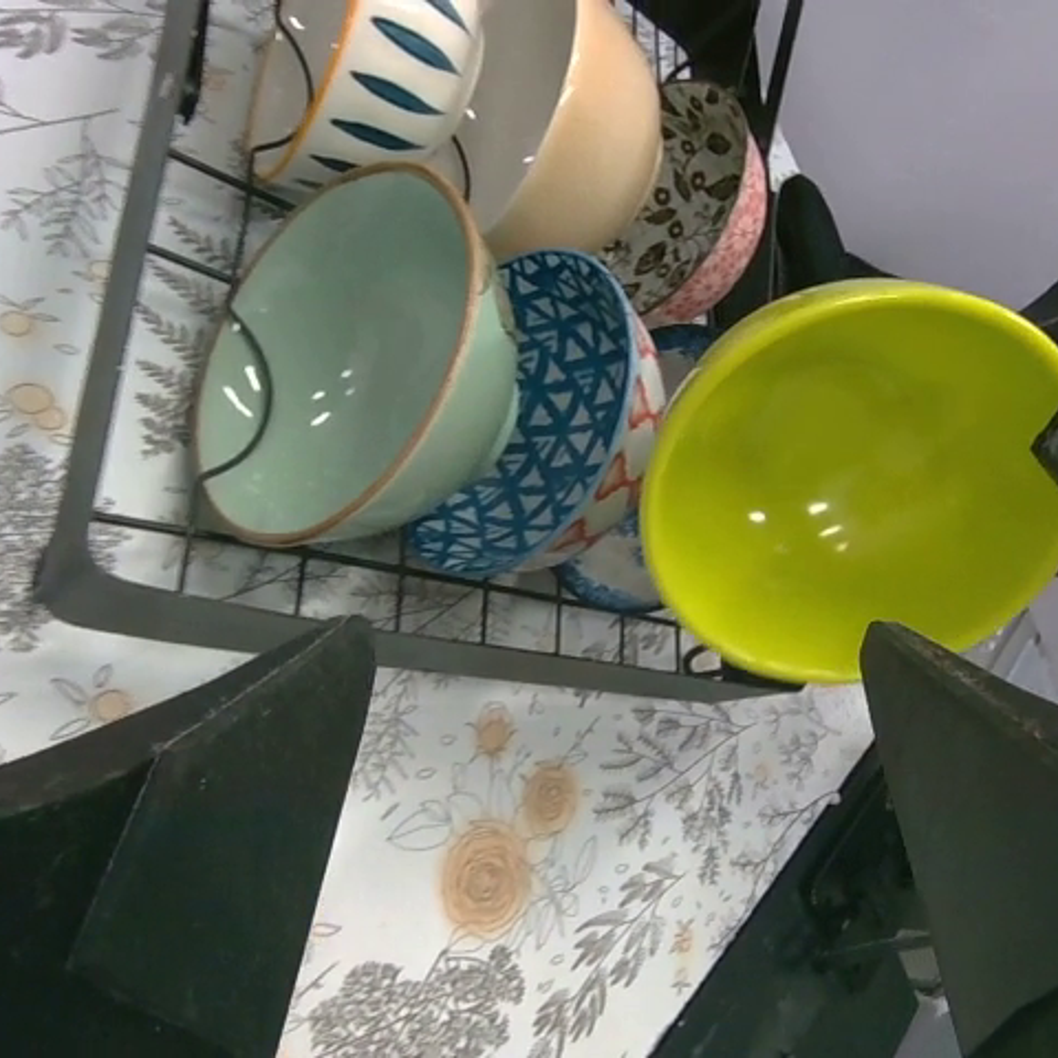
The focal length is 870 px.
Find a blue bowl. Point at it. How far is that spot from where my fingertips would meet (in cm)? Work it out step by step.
Where the fingertips would meet: pixel (616, 641), depth ≈ 14.9 cm
Blue bowl: pixel (565, 296), depth ≈ 31.1 cm
Ahead = object depth − fingertip depth = 31.1 − 14.9 = 16.2 cm
Right of the fingertips ≈ -2.0 cm
Down from the fingertips ≈ -10.4 cm
Straight-line distance = √(ahead² + right² + down²) = √(16.2² + (-2.0)² + (-10.4)²) = 19.4 cm
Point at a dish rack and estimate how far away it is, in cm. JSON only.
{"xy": [589, 671], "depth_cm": 31.3}
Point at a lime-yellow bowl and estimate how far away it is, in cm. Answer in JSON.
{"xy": [845, 479], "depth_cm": 24.3}
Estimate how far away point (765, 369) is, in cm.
21.7
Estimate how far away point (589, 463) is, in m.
0.274
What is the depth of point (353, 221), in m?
0.270
